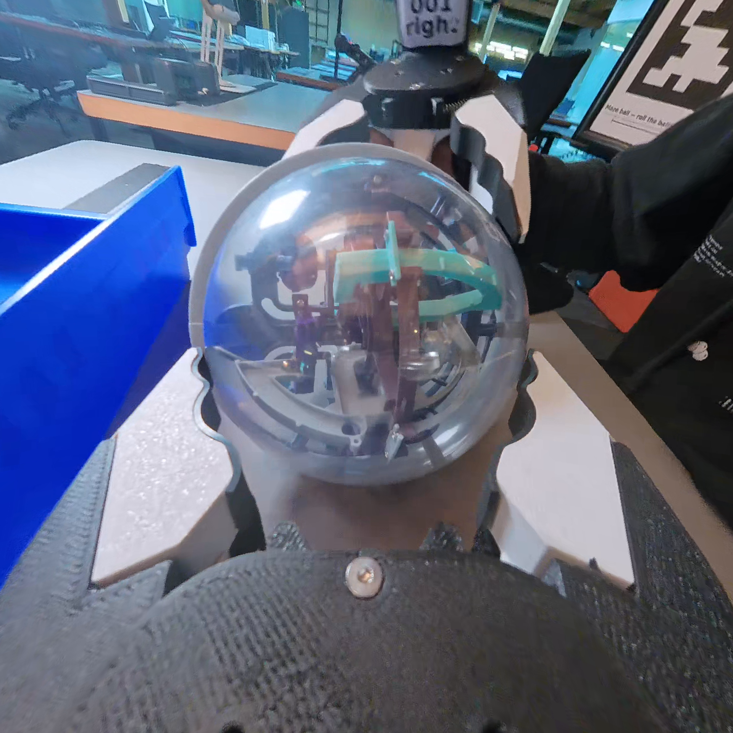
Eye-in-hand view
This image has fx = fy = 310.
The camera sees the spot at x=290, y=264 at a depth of 11.4 cm.
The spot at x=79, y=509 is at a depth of 6.4 cm.
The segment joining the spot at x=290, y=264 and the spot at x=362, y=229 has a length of 2.9 cm.
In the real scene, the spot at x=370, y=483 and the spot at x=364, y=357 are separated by 5.4 cm, point to point.
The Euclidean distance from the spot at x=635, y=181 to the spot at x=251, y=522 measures 46.3 cm.
